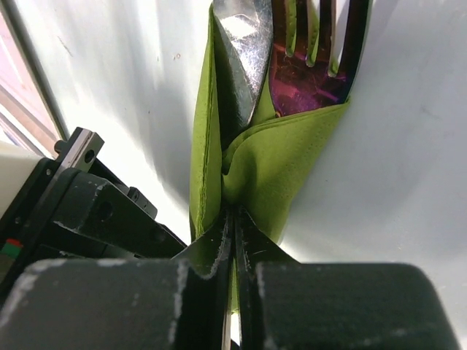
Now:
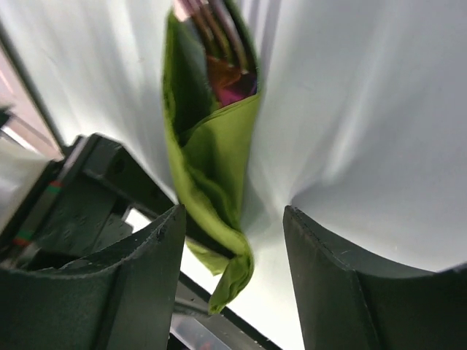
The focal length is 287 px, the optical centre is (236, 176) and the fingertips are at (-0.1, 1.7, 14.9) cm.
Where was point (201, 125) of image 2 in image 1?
[245, 136]
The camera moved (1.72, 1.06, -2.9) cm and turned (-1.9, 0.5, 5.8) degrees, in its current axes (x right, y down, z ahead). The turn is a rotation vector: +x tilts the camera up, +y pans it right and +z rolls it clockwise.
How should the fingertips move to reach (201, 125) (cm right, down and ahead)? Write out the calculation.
Same point in image 1: (245, 136)
Lens distortion: small
Without the rotation = (245, 136) rotated by (1.9, -0.5, -5.8) degrees = (238, 126)
Parallax in x = 238 - 201 = 37 px
Pixels from centre = 238 - 236 = 2 px
Depth = (focal length * move right - pixels from centre * move ahead) / parallax = (287 * 1.72 - 2 * (-2.9)) / 37 = (493.64 - (-5.8)) / 37 = 499.44 / 37 = 13.5 cm
Right of the camera = (x - centre x) * depth / focal length = (201 - 236) * 13.5 / 287 = -1.6 cm
Down from the camera = (y - centre y) * depth / focal length = (125 - 176) * 13.5 / 287 = -2.4 cm
Offset = (right, down, depth) - fingertips = (-1.6, -2.4, 13.5) - (-0.1, 1.7, 14.9) = (-1.5, -4.1, -1.4) cm
Between the fingers? no
